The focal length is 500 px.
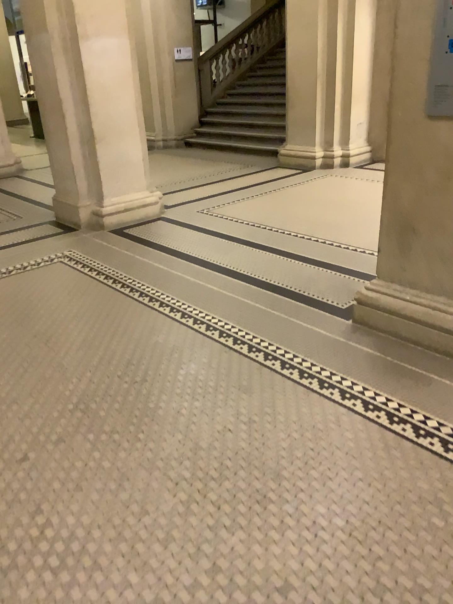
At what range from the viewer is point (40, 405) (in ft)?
8.02

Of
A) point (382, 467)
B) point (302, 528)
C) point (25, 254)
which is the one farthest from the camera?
point (25, 254)

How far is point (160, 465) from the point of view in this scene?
2.03 m

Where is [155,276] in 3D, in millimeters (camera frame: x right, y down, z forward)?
(-541, -150, 3898)

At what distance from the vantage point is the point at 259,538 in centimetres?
169

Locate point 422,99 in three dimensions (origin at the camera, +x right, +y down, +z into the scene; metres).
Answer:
(0.93, -0.93, 2.38)

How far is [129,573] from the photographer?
5.21 ft

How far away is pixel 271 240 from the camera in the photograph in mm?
4508

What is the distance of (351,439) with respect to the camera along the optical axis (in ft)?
6.91

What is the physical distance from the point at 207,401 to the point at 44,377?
92cm

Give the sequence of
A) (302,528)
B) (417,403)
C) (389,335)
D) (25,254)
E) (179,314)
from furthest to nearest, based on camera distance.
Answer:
(25,254) > (179,314) > (389,335) > (417,403) > (302,528)

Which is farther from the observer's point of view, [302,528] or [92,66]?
[92,66]

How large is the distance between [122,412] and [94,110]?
11.7 feet

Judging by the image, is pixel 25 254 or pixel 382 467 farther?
pixel 25 254

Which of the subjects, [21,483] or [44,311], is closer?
[21,483]

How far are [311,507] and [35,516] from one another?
100 centimetres

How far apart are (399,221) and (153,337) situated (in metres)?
1.54

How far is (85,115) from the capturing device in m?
4.82

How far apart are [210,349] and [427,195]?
55.0 inches

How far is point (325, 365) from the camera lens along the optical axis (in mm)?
2619

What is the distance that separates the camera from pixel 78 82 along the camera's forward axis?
15.4 ft

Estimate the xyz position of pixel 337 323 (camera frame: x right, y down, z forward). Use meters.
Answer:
(0.67, 0.17, 3.01)

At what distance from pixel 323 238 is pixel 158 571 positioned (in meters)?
3.35
